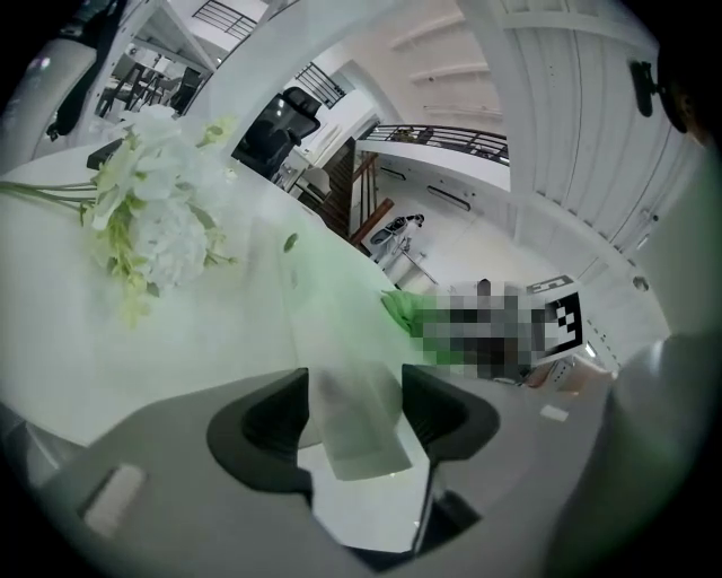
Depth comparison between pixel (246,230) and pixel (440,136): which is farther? Pixel (440,136).
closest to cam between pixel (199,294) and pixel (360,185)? Pixel (199,294).
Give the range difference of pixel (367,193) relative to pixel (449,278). ~0.76 m.
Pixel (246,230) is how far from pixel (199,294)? ~0.14 m.
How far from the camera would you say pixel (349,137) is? ~2.08 m.
